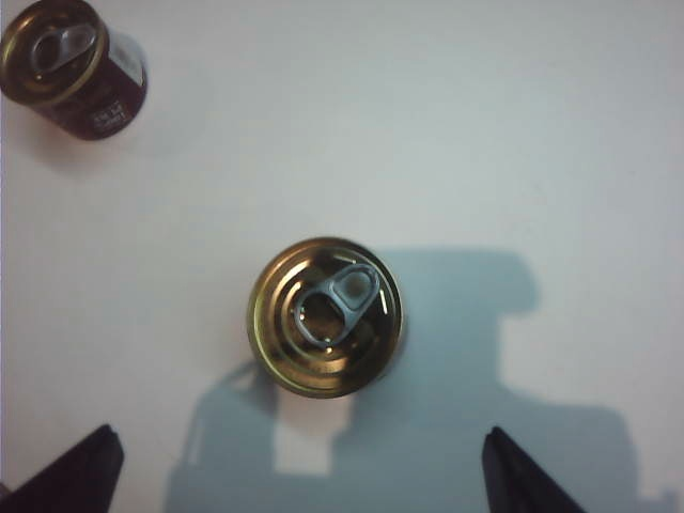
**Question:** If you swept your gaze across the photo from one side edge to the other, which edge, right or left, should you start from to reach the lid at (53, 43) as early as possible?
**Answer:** left

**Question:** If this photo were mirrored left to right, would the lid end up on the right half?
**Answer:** yes

